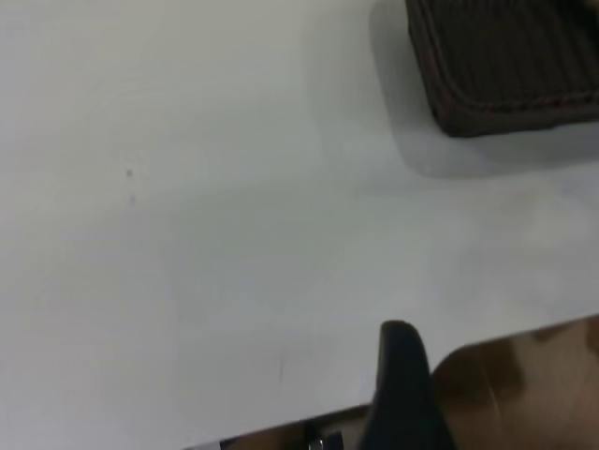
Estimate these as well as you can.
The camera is 45.0 cm above the table.
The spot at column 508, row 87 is 1.7 cm above the table.
